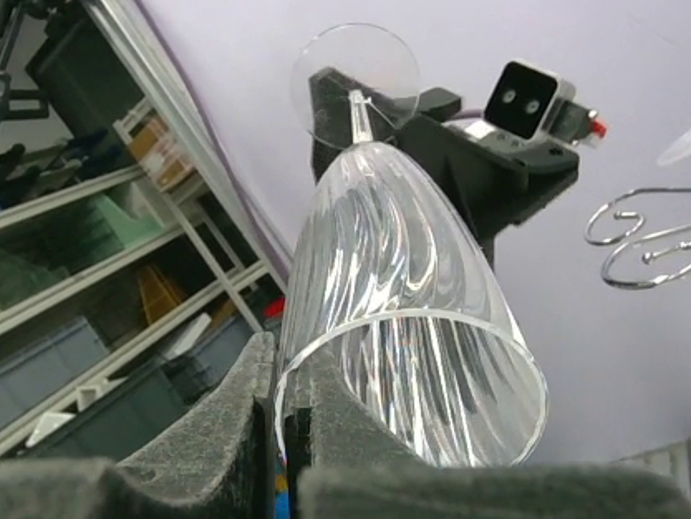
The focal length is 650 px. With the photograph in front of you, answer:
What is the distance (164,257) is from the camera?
108.78 inches

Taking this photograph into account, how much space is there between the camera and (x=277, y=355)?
12.7cm

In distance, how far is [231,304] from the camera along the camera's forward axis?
2.733m

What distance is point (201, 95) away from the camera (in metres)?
0.811

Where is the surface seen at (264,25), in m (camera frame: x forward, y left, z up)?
(0.745, 0.094, 0.268)

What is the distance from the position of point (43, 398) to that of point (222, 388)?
2133mm

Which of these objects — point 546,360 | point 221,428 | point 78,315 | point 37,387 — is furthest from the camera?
point 78,315

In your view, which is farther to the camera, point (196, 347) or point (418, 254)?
point (196, 347)

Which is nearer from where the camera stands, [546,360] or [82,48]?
[546,360]

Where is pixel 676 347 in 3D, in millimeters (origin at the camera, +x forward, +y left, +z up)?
(701, -350, -93)

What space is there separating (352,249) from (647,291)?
0.632 m

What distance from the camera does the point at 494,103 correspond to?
1.338ft

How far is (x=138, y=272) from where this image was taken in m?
2.655

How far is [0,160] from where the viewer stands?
7.804ft

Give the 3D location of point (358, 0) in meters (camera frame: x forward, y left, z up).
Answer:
(0.694, -0.013, 0.274)

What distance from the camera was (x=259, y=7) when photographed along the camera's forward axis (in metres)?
0.740

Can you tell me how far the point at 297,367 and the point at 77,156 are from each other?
2.880 metres

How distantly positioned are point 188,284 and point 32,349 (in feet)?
2.723

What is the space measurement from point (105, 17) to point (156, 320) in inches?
76.53

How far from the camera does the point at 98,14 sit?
792mm

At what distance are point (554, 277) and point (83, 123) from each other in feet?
8.834

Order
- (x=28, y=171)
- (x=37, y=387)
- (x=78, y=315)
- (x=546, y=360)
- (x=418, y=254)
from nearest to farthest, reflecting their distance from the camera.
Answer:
(x=418, y=254) → (x=546, y=360) → (x=37, y=387) → (x=78, y=315) → (x=28, y=171)

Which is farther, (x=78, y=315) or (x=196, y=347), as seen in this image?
(x=196, y=347)
